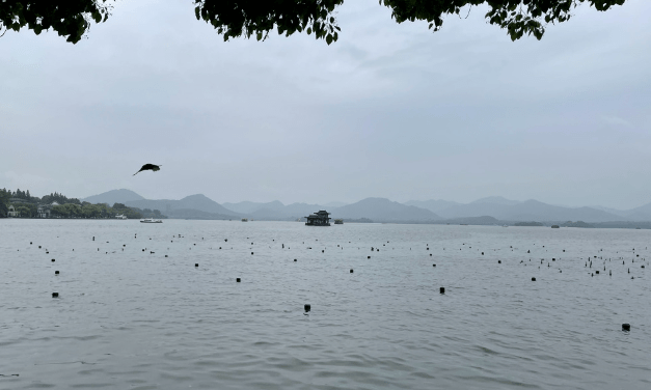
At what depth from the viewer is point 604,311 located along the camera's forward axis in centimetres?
2669

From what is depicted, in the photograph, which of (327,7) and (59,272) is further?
(59,272)

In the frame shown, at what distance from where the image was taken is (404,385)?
13.6 m

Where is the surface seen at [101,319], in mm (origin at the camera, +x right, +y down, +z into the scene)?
(-11933, 6657, 21047)

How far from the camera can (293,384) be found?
526 inches

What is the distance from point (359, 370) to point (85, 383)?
9.31 m

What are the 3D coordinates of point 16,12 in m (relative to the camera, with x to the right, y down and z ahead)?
(-7.22, -4.25, 9.23)

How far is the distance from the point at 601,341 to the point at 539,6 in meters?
16.7

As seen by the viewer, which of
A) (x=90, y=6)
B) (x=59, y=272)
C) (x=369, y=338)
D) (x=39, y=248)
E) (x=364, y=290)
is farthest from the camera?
(x=39, y=248)

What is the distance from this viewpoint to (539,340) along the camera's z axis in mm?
19109

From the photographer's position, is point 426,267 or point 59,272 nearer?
point 59,272

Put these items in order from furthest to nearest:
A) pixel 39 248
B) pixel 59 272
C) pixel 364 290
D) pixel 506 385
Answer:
pixel 39 248, pixel 59 272, pixel 364 290, pixel 506 385

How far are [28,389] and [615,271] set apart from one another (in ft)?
204

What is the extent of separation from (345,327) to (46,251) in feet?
196

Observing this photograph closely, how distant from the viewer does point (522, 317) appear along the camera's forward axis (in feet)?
78.6

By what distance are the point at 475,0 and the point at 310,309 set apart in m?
19.4

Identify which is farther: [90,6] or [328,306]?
[328,306]

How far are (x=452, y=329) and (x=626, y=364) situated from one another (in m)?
7.29

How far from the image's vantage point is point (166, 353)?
1603cm

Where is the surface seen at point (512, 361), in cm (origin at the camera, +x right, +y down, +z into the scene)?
(757, 675, 1603)

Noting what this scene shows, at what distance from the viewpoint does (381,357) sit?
16.2m

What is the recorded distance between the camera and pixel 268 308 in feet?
82.3

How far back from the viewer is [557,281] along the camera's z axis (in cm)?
4128
